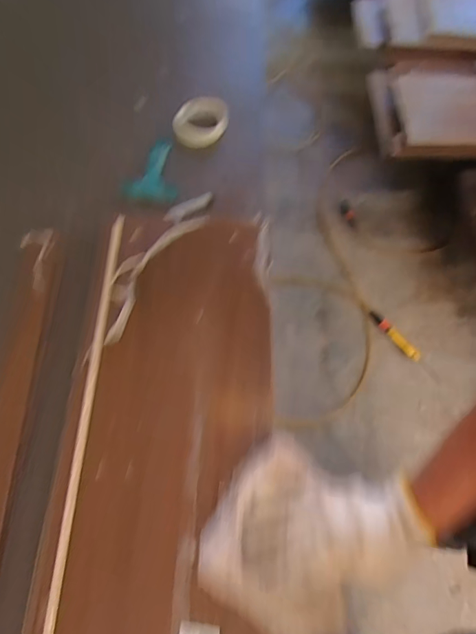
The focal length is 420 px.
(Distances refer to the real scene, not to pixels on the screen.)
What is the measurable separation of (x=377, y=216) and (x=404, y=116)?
0.352 metres

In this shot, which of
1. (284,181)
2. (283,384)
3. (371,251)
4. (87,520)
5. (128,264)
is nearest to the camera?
(87,520)

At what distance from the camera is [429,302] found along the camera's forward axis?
4.476 ft

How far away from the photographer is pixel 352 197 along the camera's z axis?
1539 mm

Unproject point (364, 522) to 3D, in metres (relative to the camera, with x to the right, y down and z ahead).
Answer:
(0.128, 0.210, 0.423)

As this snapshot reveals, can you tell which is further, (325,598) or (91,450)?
(91,450)

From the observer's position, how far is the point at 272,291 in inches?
52.81

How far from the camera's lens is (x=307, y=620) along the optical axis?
1.321 feet

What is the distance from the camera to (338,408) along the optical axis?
122.2cm

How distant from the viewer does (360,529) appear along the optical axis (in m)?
0.419

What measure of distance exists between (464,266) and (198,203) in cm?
105.8

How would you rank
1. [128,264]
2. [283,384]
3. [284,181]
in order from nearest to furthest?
[128,264] < [283,384] < [284,181]

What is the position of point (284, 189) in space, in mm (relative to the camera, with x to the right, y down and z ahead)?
(183, -504, 1640)

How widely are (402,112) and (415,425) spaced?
0.984 metres

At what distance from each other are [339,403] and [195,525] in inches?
33.77

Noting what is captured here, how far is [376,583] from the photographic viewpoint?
0.391m

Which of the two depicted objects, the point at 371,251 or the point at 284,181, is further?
the point at 284,181

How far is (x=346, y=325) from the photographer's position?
1.343 meters

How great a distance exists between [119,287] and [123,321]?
48mm

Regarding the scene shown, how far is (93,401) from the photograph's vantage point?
501mm

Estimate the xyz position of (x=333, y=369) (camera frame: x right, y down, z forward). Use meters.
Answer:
(0.297, 0.163, 1.288)

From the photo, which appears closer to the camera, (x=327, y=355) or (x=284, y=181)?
(x=327, y=355)

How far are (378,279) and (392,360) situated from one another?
27.7 centimetres
